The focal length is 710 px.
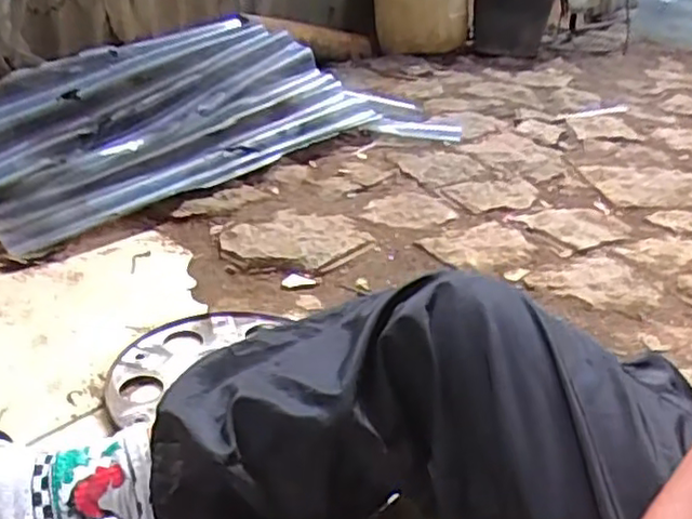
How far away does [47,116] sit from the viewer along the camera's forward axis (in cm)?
122.7

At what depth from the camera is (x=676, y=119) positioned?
179.2 centimetres

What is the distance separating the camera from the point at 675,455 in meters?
0.473

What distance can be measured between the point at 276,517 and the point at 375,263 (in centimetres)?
56.0

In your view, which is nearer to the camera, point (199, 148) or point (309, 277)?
point (309, 277)

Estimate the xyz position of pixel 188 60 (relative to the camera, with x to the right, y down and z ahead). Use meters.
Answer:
(-0.310, -0.389, 1.426)

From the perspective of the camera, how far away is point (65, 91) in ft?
4.124

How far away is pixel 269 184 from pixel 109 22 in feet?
1.755

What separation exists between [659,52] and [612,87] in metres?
0.491

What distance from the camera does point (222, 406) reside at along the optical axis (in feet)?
1.877

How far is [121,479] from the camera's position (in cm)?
54.0

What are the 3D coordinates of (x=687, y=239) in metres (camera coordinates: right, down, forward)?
(0.557, -0.031, 1.181)

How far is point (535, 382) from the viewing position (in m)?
0.540

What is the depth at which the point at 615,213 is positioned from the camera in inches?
49.63

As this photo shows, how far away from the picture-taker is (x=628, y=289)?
1.028 meters

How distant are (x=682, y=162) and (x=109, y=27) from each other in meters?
1.223

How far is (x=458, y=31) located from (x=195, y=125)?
107.6cm

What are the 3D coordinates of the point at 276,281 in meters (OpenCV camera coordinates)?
(-0.100, 0.033, 1.015)

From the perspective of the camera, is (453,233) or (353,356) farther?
(453,233)

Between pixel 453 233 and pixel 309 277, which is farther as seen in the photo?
pixel 453 233

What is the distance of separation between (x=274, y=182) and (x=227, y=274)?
301 mm

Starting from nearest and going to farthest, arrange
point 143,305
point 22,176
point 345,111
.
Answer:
1. point 143,305
2. point 22,176
3. point 345,111

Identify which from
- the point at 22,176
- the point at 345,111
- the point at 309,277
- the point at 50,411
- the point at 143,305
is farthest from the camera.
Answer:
the point at 345,111
